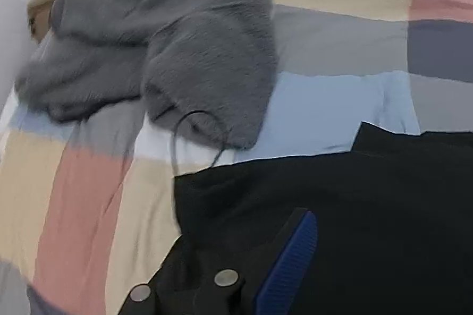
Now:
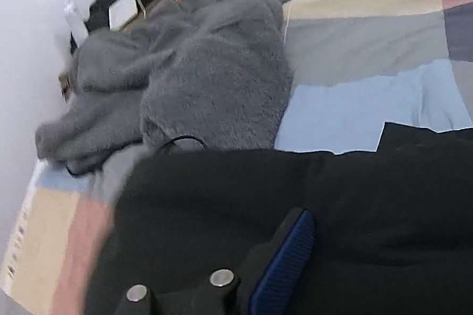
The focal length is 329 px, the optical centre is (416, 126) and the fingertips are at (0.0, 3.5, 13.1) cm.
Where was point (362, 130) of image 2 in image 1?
[334, 123]
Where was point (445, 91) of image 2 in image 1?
[401, 99]
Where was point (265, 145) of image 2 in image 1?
[257, 123]
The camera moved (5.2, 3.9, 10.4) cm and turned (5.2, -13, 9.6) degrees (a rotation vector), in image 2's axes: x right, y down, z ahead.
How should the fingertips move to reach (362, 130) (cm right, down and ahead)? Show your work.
Same point in image 1: (334, 123)
Lens distortion: small
With the camera's turn undone = (334, 123) rotated by (-5.2, 13, -9.6) degrees = (413, 160)
Shift in x = 413 - 362 = 51 px
Pixels from centre = 413 - 416 = -3 px
Depth = (focal length · move right - pixels from centre · move ahead) / shift = (329 · 5.2 - (-3) · 10.4) / 51 = (1710.8 - (-31.2)) / 51 = 1742 / 51 = 34.2 cm
Right of the camera = (x - centre x) · depth / focal length = (362 - 416) · 34.2 / 329 = -5.6 cm
Down from the camera = (y - centre y) · depth / focal length = (130 - 126) · 34.2 / 329 = 0.4 cm
Offset = (right, down, depth) - fingertips = (-5.6, 0.4, 34.2) - (0.0, 3.5, 13.1) = (-5.6, -3.1, 21.1) cm
Between the fingers? no
